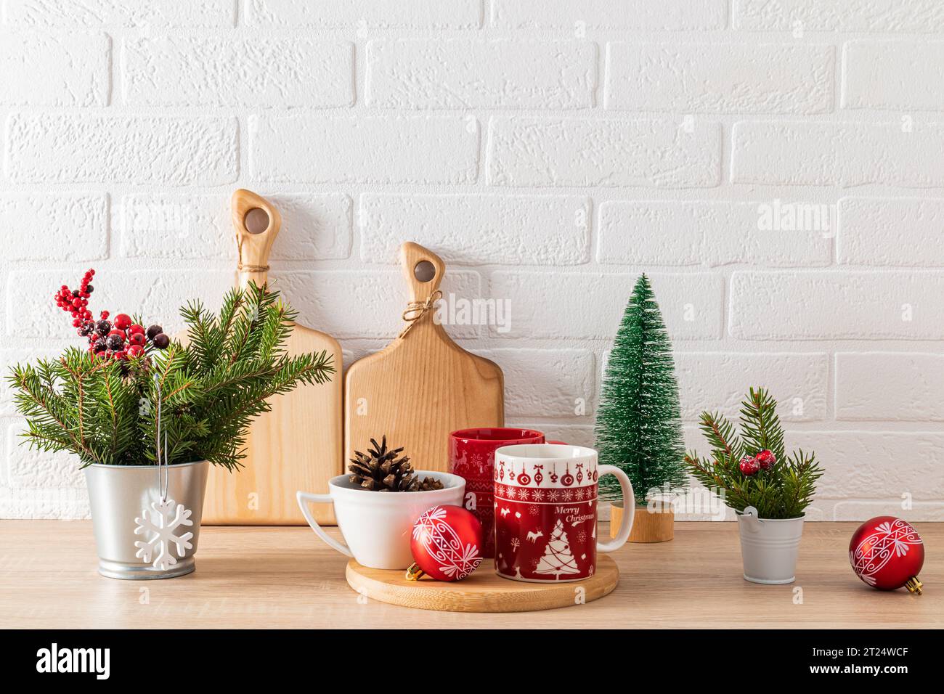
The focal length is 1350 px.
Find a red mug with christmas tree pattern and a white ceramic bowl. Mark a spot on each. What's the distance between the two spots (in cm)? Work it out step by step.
Red mug with christmas tree pattern: pixel (551, 512), depth: about 98.8 cm
White ceramic bowl: pixel (380, 517), depth: about 101.9 cm
Offset across the image: about 12.8 cm
Depth offset = 101.9 - 98.8 = 3.1 cm
Straight-line distance = sqrt(offset across the image^2 + depth offset^2) = sqrt(12.8^2 + 3.1^2) = 13.2 cm
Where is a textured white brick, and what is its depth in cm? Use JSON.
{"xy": [216, 226], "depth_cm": 124.0}
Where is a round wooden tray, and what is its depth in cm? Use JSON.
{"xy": [481, 590], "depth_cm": 97.6}
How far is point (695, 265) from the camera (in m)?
1.25
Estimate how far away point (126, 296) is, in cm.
124.2
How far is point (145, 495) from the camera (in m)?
1.03
